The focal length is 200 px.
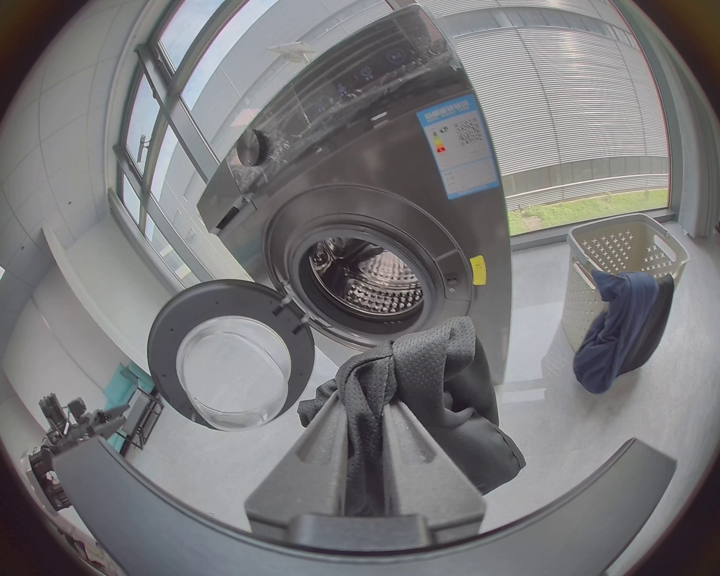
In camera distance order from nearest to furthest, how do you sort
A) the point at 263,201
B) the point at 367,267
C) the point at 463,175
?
the point at 463,175
the point at 263,201
the point at 367,267

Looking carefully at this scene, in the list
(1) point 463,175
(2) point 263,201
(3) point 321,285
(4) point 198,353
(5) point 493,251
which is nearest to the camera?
(1) point 463,175

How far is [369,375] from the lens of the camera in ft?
0.240

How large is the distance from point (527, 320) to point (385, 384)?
82.4cm

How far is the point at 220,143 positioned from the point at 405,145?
1537mm

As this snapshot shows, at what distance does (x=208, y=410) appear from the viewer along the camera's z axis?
1.206ft

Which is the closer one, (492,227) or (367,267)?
(492,227)

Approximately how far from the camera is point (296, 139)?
0.212 m

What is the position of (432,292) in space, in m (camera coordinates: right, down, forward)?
(0.129, 0.008, 0.339)

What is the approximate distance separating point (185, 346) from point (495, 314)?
665mm

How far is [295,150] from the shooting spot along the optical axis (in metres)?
0.225

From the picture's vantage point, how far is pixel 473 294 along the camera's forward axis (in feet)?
1.002

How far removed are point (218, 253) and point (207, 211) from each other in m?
2.034

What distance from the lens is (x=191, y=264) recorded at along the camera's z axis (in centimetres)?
200.6

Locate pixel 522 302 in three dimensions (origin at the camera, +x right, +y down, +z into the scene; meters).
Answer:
(0.664, 0.061, 0.662)

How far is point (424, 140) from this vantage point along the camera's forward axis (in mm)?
182

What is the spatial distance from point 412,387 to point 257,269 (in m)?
0.493

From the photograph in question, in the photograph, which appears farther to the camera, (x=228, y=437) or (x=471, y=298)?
(x=228, y=437)

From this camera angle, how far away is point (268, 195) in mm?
296

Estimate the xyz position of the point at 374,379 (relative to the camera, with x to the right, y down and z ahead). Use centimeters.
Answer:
(0.5, 3.6, 7.2)

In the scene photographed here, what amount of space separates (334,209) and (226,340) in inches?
15.18

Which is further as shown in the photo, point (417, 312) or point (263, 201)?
point (417, 312)

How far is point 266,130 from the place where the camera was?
0.711 feet
